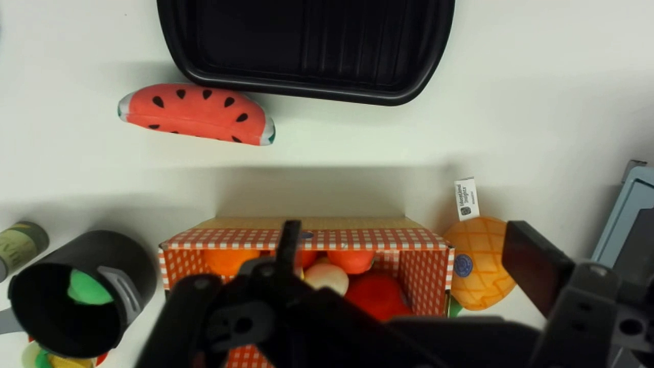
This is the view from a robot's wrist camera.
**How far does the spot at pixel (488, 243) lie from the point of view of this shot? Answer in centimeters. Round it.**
36cm.

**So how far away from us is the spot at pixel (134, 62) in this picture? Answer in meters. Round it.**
0.37m.

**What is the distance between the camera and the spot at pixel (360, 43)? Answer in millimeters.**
365mm.

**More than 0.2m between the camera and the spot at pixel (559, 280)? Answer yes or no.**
No.

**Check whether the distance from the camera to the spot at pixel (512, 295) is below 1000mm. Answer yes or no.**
Yes.

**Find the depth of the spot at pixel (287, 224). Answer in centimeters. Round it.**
15cm.

